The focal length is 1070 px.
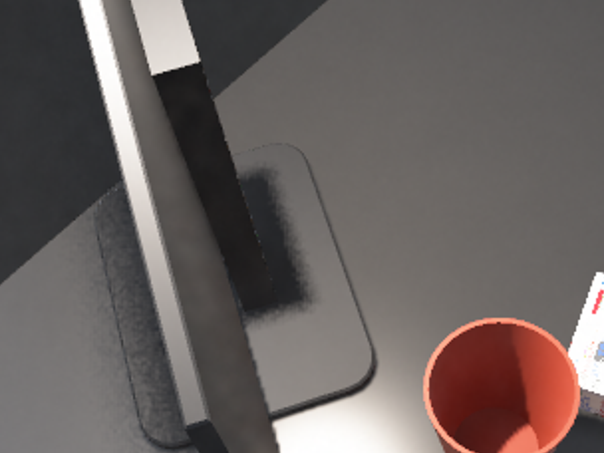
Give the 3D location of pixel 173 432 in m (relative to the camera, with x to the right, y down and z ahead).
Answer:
(-0.087, 0.141, 0.737)

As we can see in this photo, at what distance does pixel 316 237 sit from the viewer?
802mm

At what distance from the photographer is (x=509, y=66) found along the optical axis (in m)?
0.874

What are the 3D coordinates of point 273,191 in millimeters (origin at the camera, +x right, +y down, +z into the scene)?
(-22, -27, 828)

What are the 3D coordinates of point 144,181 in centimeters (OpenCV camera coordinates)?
(-5.2, -1.5, 35.9)

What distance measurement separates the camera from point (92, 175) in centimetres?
176.1

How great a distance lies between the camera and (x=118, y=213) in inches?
32.85

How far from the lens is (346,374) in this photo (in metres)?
0.743

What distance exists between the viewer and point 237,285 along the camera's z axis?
2.437 feet

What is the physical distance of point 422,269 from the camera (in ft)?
2.587

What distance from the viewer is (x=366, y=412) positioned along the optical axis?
73.7 cm

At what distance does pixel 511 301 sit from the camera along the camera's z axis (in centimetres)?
76.6
